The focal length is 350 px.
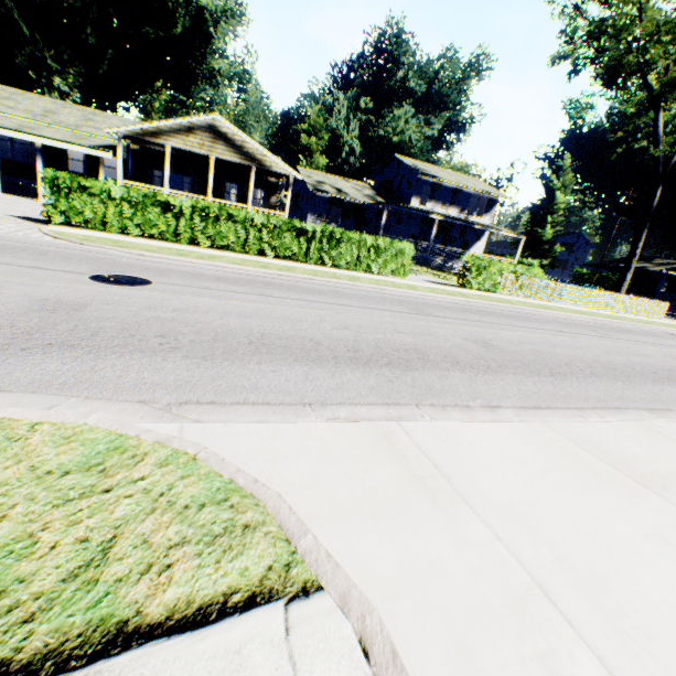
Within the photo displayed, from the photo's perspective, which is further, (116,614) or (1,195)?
(1,195)

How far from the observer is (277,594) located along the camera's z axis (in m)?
1.75

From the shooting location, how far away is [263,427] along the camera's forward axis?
3.24m

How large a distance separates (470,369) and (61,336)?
5934 mm

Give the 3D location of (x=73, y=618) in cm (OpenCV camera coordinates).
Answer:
(-113, 120, 149)

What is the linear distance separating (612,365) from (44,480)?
10557 mm

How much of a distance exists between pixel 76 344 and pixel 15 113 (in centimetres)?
2744

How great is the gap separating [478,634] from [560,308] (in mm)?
20542

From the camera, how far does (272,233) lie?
14.6 meters

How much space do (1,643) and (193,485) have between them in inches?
41.1

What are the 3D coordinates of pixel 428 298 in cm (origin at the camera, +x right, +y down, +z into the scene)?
(347, -153, 1364)

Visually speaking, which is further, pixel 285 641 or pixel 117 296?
pixel 117 296

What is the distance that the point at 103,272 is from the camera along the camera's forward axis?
24.8 ft

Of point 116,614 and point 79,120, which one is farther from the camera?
point 79,120

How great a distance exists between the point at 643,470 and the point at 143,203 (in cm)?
1520

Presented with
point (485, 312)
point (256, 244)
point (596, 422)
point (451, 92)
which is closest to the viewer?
point (596, 422)

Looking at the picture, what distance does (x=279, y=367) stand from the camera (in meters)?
4.59

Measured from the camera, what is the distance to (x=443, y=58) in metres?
51.4

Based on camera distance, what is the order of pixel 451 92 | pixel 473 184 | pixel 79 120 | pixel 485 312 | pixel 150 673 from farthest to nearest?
1. pixel 451 92
2. pixel 473 184
3. pixel 79 120
4. pixel 485 312
5. pixel 150 673

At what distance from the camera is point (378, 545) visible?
7.27 ft

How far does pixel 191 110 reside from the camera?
54.2m

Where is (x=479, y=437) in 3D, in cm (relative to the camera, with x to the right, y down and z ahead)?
(153, 107, 384)

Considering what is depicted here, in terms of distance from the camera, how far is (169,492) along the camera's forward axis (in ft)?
7.28
